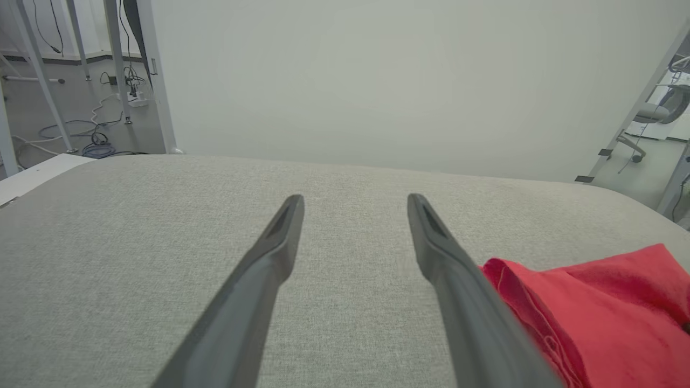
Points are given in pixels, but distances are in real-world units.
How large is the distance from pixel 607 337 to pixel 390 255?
0.195 metres

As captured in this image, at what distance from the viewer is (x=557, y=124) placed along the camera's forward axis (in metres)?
0.674

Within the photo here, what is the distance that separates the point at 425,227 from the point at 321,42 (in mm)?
564

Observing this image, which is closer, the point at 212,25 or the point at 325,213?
the point at 325,213

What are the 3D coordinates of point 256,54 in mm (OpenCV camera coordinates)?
(-187, -280, 559)

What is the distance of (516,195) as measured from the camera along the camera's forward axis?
43.8 centimetres

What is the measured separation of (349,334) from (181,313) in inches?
5.11

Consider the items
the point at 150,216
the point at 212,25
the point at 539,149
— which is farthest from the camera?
the point at 539,149

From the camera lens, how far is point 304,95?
611mm

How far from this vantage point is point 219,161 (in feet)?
1.353

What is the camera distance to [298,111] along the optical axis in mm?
630

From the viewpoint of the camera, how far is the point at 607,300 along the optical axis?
23.2 cm

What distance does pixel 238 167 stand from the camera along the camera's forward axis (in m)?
0.400

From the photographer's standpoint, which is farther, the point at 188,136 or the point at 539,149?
the point at 539,149

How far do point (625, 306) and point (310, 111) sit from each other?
1.979 ft

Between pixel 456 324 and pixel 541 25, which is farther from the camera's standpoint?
pixel 541 25

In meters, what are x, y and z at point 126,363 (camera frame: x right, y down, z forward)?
(-0.145, 0.120, 0.166)

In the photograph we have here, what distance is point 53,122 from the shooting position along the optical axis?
4.136 ft

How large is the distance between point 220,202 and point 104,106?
182.2 centimetres

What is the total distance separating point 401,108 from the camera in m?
0.635

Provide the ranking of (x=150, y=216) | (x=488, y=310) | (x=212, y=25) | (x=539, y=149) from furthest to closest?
(x=539, y=149) > (x=212, y=25) > (x=150, y=216) > (x=488, y=310)

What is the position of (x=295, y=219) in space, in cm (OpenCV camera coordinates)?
(-1.7, 1.2, 9.3)

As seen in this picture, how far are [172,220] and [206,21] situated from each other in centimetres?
45.4
